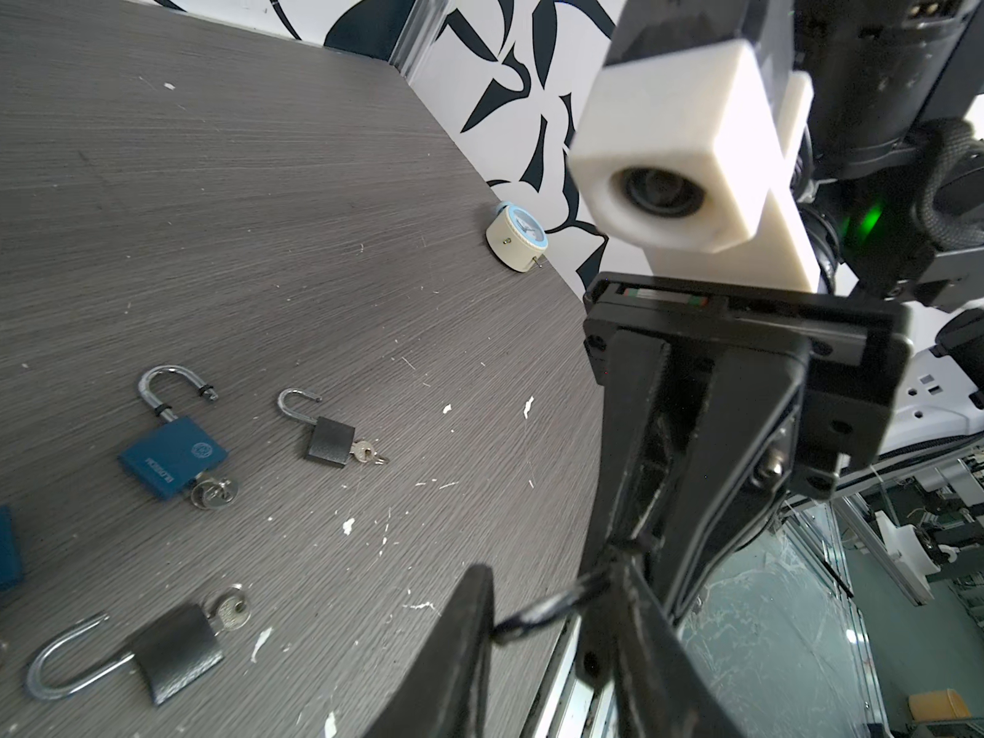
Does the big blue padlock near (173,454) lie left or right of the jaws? To bring the tool in line with the big blue padlock near (173,454), nudge it left.
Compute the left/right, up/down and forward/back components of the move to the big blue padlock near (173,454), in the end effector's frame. In the end effector's own frame, reaching the big blue padlock near (173,454) takes a move of 0.219 meters to the left, 0.073 meters down and 0.135 meters forward.
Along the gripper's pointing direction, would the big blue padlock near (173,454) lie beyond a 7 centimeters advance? Yes
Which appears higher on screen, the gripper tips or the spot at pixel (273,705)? The gripper tips are higher in the image.
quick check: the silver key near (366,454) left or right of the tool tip Compared with the jaws, the silver key near (366,454) is off to the left.
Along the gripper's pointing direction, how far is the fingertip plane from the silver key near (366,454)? Looking down the gripper's axis, the fingertips are behind the silver key near (366,454) by 0.205 meters.
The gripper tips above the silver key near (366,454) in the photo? No.
